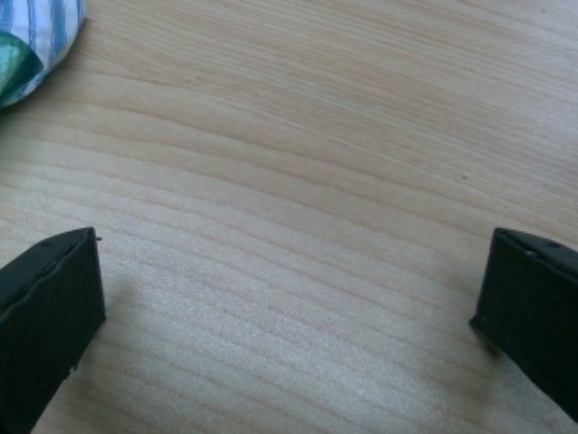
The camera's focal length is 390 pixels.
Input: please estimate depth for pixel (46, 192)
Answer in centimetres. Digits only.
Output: 10.5
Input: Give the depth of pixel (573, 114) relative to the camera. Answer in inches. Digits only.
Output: 5.1
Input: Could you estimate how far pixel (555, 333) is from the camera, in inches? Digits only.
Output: 2.7
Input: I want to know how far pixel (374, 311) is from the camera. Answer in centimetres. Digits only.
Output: 9.7
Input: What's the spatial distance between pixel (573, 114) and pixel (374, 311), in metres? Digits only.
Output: 0.094
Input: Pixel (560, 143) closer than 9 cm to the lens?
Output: nope
